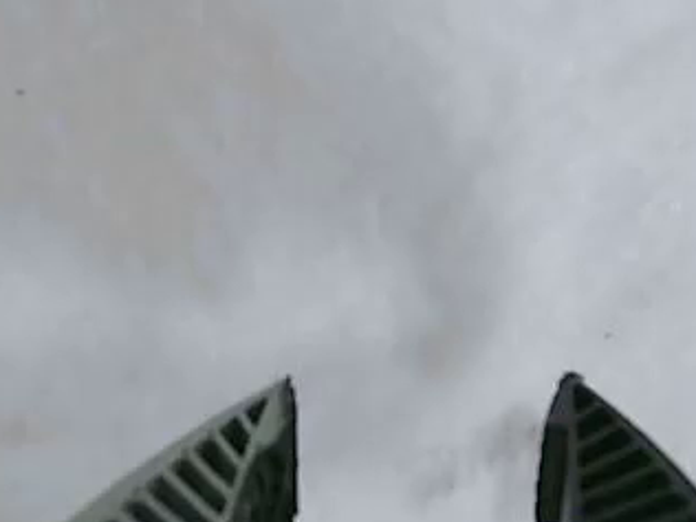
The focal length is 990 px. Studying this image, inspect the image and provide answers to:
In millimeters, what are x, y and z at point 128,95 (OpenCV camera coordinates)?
(-29, -22, 129)

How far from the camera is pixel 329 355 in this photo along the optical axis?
0.452 ft

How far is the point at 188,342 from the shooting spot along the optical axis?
13.7 centimetres

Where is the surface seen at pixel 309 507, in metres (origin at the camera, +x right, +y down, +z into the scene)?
(-0.005, 0.035, 0.143)

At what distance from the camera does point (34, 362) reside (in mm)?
138

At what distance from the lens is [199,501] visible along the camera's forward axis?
101 millimetres

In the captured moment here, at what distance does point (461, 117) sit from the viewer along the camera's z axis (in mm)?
130

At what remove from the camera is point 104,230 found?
0.438 feet

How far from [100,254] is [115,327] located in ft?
0.034

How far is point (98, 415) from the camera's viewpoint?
14.0cm

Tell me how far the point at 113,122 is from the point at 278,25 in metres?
0.025

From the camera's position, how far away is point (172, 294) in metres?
0.136

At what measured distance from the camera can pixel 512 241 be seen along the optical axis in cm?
13.4

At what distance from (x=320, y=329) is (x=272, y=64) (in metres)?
0.036

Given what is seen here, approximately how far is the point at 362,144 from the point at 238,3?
24mm

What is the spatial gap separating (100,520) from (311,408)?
0.046 meters

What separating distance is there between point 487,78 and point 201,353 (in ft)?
0.176

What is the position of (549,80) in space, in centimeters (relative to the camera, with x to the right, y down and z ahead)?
(2.6, -2.4, 12.9)
